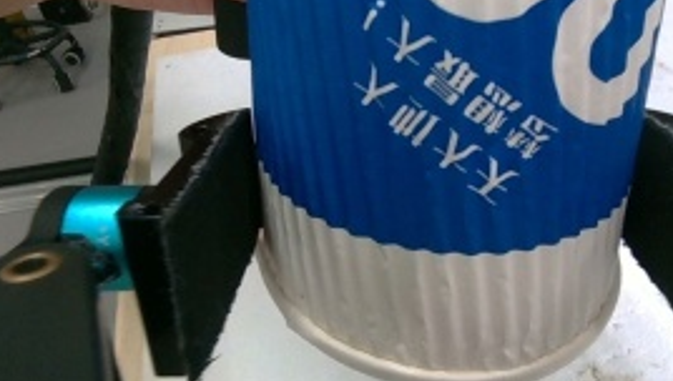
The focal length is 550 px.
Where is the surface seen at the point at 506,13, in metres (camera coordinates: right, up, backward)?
(0.022, 0.023, -0.068)

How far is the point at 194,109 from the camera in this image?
407 millimetres

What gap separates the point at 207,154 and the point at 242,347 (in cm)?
16.8

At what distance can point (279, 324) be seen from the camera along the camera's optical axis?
0.819ft

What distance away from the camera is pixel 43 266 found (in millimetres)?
76

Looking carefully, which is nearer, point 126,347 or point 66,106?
point 126,347

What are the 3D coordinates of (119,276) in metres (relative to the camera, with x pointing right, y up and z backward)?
(-0.032, -0.013, -0.086)

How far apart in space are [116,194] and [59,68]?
1884mm

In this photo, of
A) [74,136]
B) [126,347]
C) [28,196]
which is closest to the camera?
[126,347]

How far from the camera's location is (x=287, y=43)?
0.08m

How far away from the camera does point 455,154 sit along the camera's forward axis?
0.251 feet

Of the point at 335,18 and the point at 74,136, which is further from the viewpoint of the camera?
the point at 74,136

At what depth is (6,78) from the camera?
76.15 inches

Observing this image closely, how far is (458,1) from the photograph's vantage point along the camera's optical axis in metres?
0.07

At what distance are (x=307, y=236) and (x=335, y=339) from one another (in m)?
0.02

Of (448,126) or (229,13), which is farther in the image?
(229,13)

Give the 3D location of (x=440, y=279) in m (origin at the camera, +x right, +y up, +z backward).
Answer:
(0.016, -0.014, -0.084)

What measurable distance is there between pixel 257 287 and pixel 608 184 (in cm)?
20.6

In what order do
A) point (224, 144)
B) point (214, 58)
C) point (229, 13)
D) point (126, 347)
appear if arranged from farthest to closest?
point (214, 58) > point (126, 347) > point (229, 13) > point (224, 144)

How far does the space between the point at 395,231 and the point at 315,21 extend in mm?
33

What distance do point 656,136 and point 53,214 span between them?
0.10 m

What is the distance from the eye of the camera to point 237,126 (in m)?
0.10

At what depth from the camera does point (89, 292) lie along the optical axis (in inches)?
2.73
